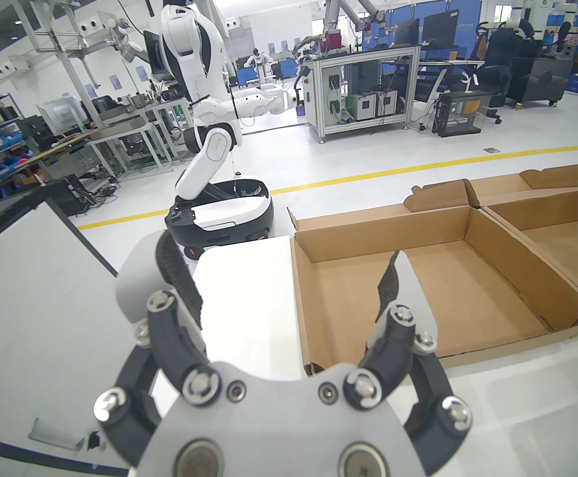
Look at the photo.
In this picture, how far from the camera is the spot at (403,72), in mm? 2664 millimetres
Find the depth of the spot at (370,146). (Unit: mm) 2603 millimetres
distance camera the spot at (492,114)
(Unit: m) 2.624 metres
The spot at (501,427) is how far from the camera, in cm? 18.8 centimetres
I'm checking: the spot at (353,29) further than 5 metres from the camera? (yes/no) no
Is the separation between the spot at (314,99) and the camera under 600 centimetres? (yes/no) yes
